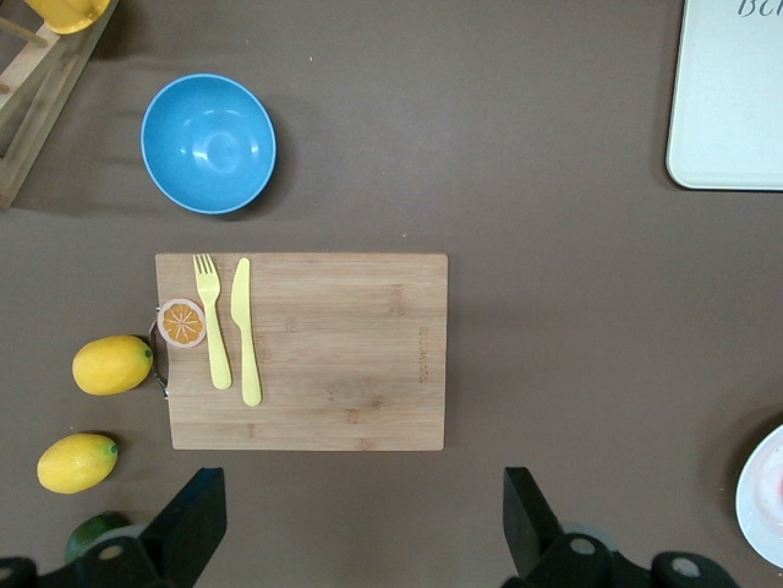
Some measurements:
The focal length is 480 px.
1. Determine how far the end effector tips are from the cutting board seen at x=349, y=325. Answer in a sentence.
The separation between the fingertips and the cutting board seen at x=349, y=325 measures 0.384 metres.
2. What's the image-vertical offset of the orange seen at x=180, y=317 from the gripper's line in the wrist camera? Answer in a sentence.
In the wrist camera image, the vertical offset of the orange seen at x=180, y=317 from the gripper's pointing line is 0.008 metres up.
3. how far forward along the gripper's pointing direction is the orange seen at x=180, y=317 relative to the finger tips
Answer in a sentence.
Along the gripper's pointing direction, the orange seen at x=180, y=317 lies ahead of the fingertips by 0.377 metres.
